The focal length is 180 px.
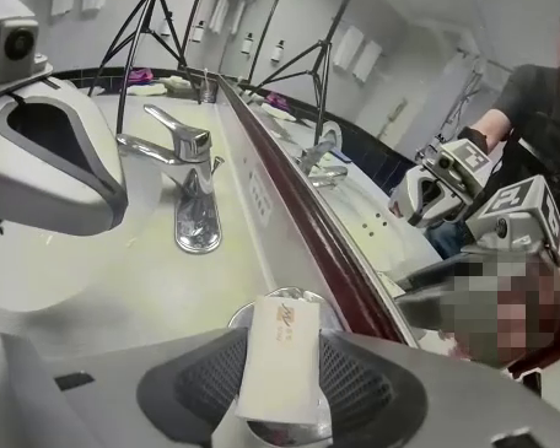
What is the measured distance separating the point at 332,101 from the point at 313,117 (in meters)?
0.235

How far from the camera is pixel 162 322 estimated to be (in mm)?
161

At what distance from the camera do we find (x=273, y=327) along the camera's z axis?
0.102m

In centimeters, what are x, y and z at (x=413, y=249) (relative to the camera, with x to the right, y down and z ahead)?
(38.7, 7.1, 45.9)

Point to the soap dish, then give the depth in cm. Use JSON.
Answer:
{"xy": [246, 314], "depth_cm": 11.6}

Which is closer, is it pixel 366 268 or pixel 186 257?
pixel 366 268

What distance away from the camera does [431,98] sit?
3.727 feet

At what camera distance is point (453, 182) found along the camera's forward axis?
21.5 centimetres

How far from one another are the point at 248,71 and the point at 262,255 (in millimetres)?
1519

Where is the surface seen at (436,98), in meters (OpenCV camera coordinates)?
(1.355, -1.130, 1.140)

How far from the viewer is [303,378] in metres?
0.086

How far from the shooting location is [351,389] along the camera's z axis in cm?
6.3

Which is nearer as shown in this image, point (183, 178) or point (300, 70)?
point (183, 178)

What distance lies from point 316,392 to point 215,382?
5.6cm

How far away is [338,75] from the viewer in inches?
52.78

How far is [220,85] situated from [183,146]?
0.725 metres

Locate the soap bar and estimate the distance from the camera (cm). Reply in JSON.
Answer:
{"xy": [285, 354], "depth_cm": 9.4}

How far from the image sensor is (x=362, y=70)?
132.6 cm

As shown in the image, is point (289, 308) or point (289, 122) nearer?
point (289, 308)
